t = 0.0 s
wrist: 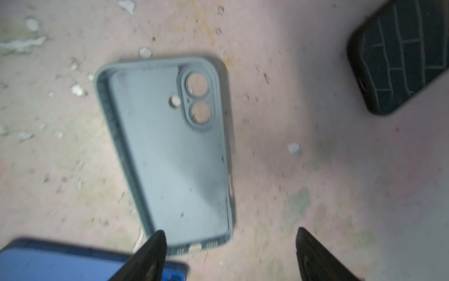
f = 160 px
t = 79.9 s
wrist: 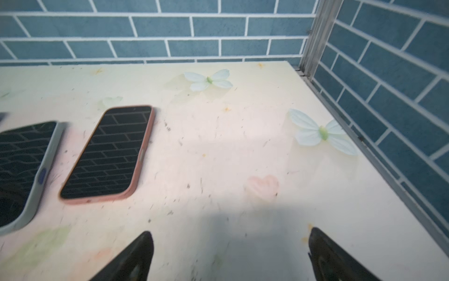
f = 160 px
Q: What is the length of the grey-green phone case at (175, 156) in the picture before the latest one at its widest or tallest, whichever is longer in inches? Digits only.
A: 6.2
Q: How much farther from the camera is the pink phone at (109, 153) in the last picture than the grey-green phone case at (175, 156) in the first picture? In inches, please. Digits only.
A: 3.1
